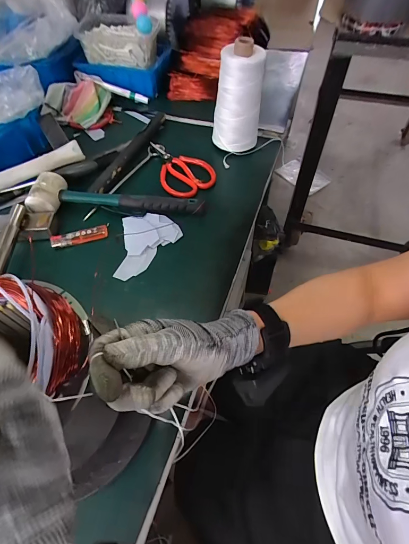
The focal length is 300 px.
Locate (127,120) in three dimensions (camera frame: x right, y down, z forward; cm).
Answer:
(-16.6, -32.7, 64.9)

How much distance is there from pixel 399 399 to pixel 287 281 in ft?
3.892

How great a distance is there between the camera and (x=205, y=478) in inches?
19.64

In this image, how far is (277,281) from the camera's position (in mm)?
1384

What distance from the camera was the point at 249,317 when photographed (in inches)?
11.46

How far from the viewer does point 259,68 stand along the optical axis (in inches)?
18.85

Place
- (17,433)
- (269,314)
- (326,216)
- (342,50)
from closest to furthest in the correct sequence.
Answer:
(17,433), (269,314), (342,50), (326,216)

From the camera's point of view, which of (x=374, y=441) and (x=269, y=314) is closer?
(x=374, y=441)

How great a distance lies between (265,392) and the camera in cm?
31.5

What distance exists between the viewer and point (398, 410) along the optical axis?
0.234 m

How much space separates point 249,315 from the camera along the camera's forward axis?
0.965 ft

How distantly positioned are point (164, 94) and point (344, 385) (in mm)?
698

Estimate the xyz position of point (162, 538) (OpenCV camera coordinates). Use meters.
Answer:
(-0.116, 0.743, 0.841)

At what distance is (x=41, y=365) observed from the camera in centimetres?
20.5

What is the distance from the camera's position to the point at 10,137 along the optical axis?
521 mm

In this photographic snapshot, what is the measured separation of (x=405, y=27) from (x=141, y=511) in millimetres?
1087

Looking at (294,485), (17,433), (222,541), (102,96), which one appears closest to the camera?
(17,433)

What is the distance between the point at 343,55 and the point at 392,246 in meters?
0.712

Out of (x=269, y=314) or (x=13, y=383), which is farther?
(x=269, y=314)

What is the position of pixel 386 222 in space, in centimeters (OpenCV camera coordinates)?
(80.1, -21.9, 133.0)

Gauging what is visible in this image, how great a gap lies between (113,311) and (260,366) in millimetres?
217

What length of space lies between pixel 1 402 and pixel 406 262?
36.8 cm
